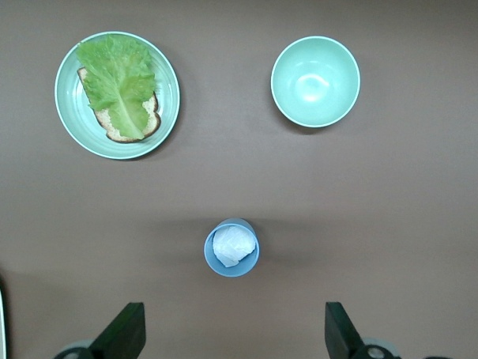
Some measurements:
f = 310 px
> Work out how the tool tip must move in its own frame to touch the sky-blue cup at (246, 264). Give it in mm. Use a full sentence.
Move 3 millimetres to the left, 73 millimetres down and 298 millimetres forward.
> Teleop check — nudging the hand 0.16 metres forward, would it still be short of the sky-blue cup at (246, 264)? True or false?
True
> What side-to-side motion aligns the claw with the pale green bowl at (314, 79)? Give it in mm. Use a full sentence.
The lateral shift required before the jaws line up with the pale green bowl at (314, 79) is 108 millimetres to the right.
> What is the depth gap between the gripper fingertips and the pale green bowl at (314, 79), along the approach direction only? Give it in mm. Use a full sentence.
Along the tool axis, the pale green bowl at (314, 79) sits beyond the tool tip by 359 millimetres.
